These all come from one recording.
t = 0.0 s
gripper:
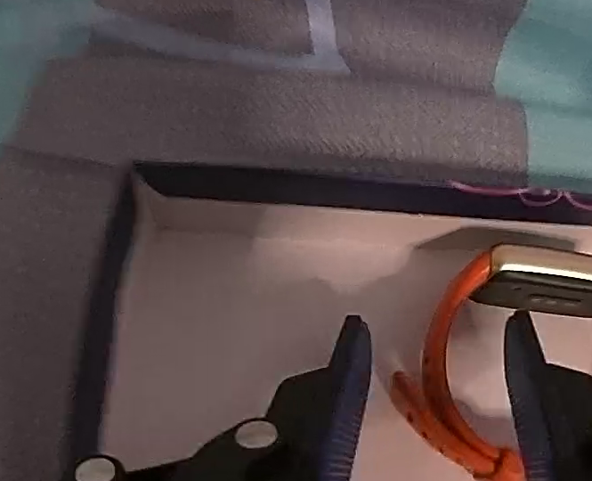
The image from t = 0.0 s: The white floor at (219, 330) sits 5.5 in from the camera.
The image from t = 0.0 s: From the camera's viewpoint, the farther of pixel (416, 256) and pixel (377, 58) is pixel (377, 58).
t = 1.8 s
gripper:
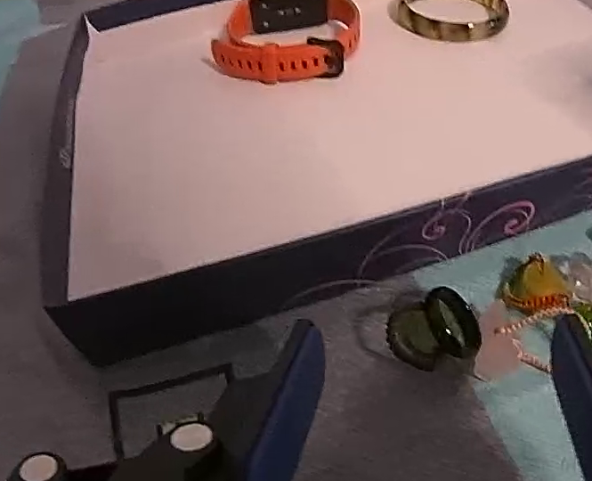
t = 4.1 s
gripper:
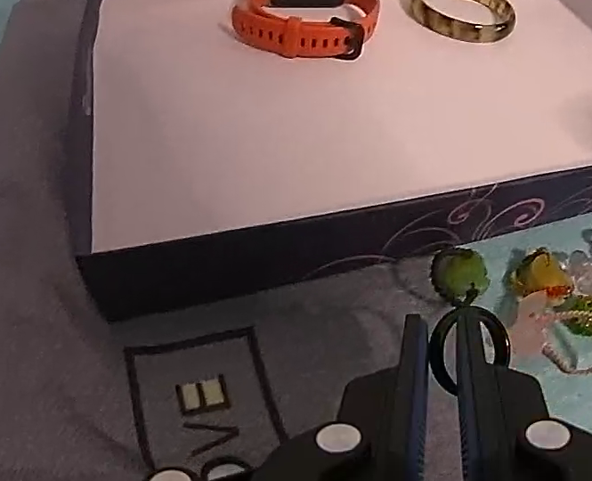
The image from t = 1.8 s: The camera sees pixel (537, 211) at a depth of 6.6 in.
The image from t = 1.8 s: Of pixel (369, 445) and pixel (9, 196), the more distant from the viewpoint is pixel (9, 196).
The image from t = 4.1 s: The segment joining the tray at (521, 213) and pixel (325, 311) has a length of 3.0 in.
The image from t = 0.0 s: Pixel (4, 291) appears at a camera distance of 5.5 in.
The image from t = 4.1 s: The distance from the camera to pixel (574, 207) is 7.4 in.
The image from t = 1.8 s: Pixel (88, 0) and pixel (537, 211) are 13.0 in apart.
